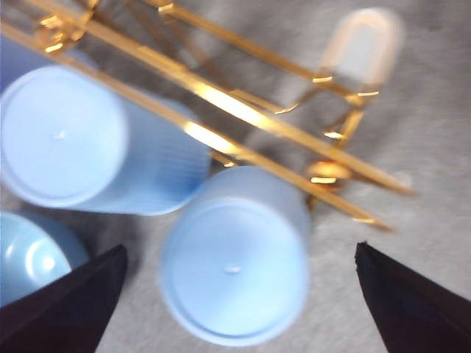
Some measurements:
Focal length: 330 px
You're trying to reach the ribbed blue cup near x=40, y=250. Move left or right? Looks like left.
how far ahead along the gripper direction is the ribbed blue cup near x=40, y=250 Approx. 5.4 in.
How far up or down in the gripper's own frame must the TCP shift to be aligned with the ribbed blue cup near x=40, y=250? Move 3.5 in down.
